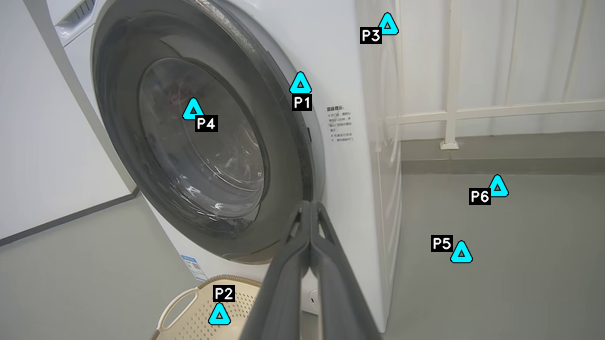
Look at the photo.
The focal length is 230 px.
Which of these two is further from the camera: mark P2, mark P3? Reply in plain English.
Mark P2 is deeper.
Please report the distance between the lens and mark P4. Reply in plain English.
Mark P4 sits about 17.0 inches away.
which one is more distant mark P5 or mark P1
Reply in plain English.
That's mark P5.
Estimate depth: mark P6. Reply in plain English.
I'd say 33.1 inches.
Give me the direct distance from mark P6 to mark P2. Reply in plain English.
Best guess: 39.7 inches.
